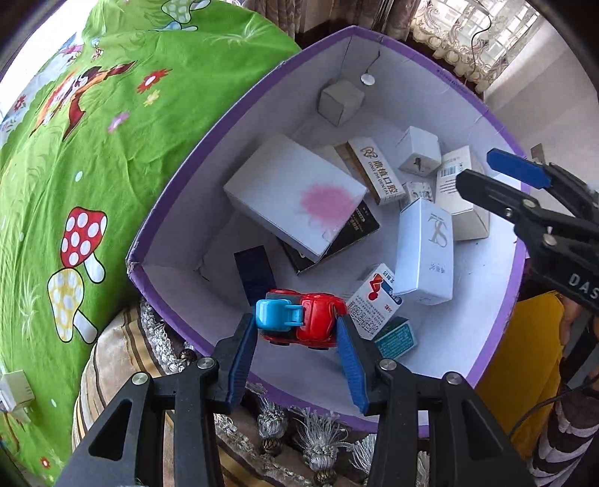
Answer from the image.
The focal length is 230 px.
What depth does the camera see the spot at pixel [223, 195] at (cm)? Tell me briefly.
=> About 17.3 centimetres from the camera.
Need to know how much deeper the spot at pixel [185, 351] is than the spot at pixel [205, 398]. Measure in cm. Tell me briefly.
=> Close to 5.3 centimetres.
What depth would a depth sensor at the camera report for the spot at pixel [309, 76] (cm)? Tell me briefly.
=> It's 16.1 centimetres away.
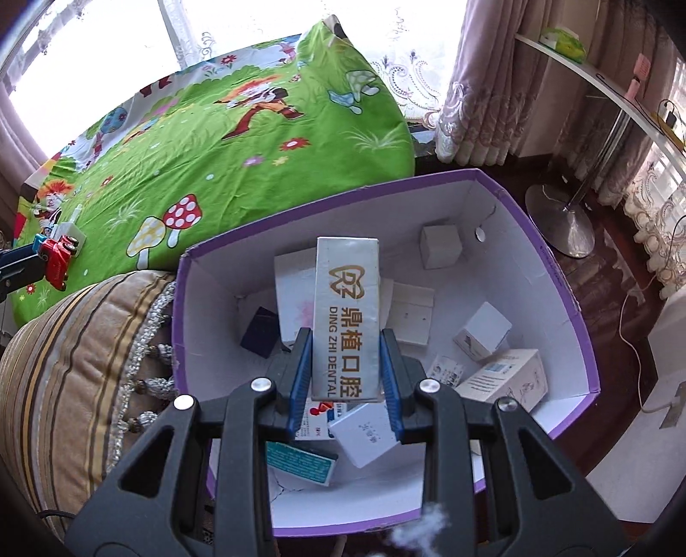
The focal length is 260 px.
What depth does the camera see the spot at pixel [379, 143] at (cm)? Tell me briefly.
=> About 26.6 centimetres from the camera.
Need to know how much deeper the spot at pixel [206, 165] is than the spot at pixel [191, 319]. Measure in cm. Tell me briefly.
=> Close to 8.8 centimetres.
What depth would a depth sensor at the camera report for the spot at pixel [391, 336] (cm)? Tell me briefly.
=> It's 11.1 centimetres away.
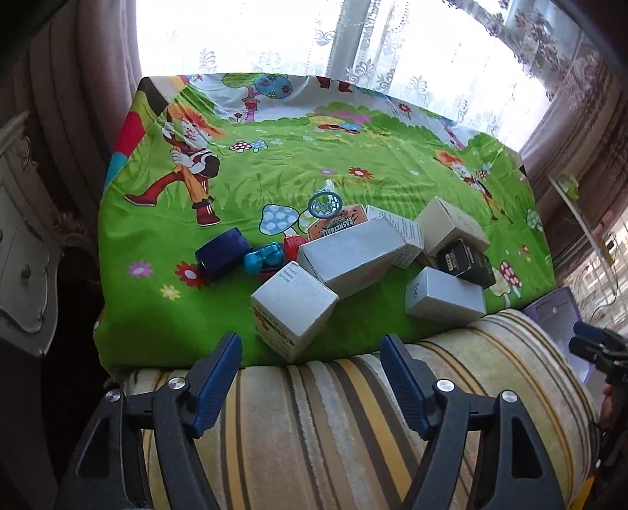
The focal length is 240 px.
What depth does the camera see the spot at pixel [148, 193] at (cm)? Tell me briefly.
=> About 21.7 centimetres from the camera.
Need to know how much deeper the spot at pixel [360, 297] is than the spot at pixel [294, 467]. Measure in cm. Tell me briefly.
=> Close to 13.7 centimetres.
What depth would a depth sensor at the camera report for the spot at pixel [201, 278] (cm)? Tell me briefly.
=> It's 21.1 centimetres away.
